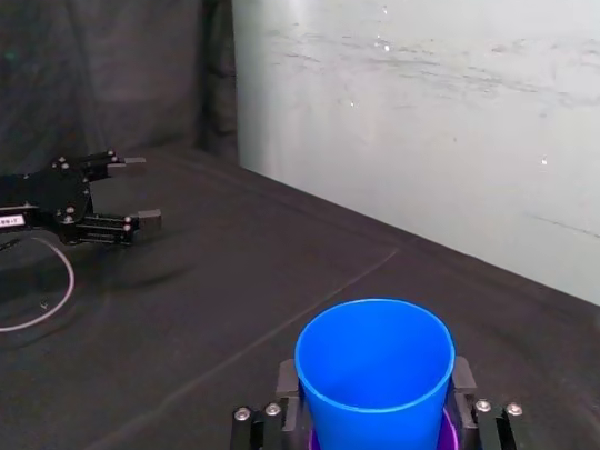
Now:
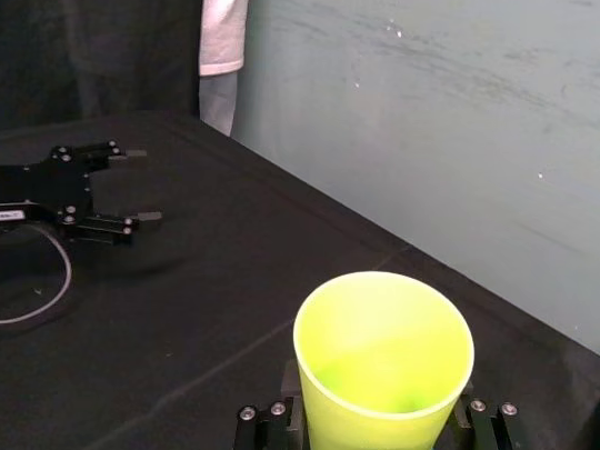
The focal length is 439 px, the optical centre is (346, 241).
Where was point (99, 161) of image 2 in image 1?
[98, 170]
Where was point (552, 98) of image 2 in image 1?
[544, 83]
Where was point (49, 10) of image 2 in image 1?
[53, 58]
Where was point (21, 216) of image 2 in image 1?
[21, 221]
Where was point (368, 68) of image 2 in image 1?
[361, 85]
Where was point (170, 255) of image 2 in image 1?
[176, 264]
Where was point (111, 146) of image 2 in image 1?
[110, 155]
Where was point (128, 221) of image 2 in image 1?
[127, 219]
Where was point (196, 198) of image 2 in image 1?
[200, 214]
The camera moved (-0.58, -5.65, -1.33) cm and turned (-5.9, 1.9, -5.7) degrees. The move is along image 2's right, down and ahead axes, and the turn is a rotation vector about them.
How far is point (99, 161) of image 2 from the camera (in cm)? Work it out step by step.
Same point in image 1: (98, 170)
Lens distortion: small
Corrected for the turn = (98, 170) rotated by (5.9, -1.9, 5.7) degrees = (83, 94)
Shift in y = 94 - 161 = -67 px
Pixels from centre = 94 - 241 = -147 px
Depth = (focal length · move down - pixels from centre · move ahead) / shift = (439 · (-5.65) - (-147) · (-1.33)) / (-67) = (-2480.35 - 195.51) / (-67) = -2675.86 / (-67) = 39.9 cm
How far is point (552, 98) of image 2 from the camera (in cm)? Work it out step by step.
Same point in image 1: (544, 83)
Lens distortion: small
Corrected for the turn = (544, 83) rotated by (5.9, -1.9, 5.7) degrees = (552, 53)
Shift in y = 53 - 98 = -45 px
Pixels from centre = 53 - 241 = -188 px
Depth = (focal length · move down - pixels from centre · move ahead) / shift = (439 · (-5.65) - (-188) · (-1.33)) / (-45) = (-2480.35 - 250.04) / (-45) = -2730.39 / (-45) = 60.7 cm
